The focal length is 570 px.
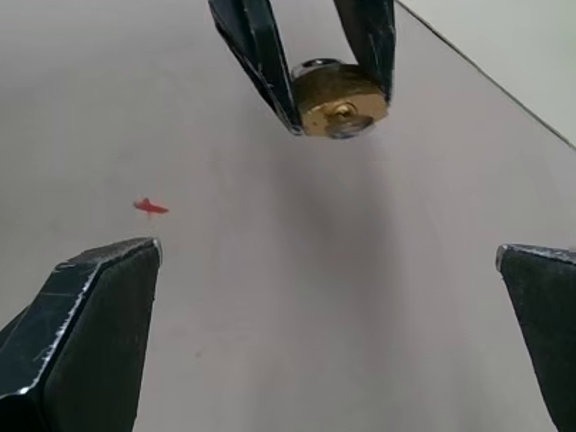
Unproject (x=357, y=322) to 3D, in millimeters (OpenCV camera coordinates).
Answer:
(28, 42, 223)

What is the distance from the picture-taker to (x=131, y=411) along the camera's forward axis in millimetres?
85

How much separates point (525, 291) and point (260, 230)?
0.160m

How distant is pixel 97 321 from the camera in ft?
0.233

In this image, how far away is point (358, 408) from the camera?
20.1 centimetres

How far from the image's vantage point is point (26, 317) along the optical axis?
0.067 m

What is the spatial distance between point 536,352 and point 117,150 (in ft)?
0.729

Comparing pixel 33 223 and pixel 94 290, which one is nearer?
pixel 94 290

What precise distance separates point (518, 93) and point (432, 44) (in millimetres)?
61

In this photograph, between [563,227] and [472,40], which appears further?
[472,40]

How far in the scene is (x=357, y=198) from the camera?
0.262m

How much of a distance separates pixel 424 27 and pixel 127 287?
319mm

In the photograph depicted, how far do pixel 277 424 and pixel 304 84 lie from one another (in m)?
0.116

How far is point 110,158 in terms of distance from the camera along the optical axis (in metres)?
0.266

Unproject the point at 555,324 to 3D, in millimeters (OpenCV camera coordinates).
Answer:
(41, 17, 86)

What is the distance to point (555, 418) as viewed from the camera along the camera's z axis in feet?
0.283

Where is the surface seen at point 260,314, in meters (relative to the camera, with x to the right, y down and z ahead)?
(-0.011, 0.038, 0.222)

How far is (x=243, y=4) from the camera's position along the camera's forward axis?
0.504ft

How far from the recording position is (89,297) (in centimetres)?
7.0

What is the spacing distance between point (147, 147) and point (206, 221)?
5.3cm

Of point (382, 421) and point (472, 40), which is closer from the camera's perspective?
point (382, 421)

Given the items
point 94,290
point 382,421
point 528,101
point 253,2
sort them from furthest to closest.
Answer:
point 528,101 → point 382,421 → point 253,2 → point 94,290

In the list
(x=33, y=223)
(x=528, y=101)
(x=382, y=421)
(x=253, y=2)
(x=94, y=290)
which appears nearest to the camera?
(x=94, y=290)
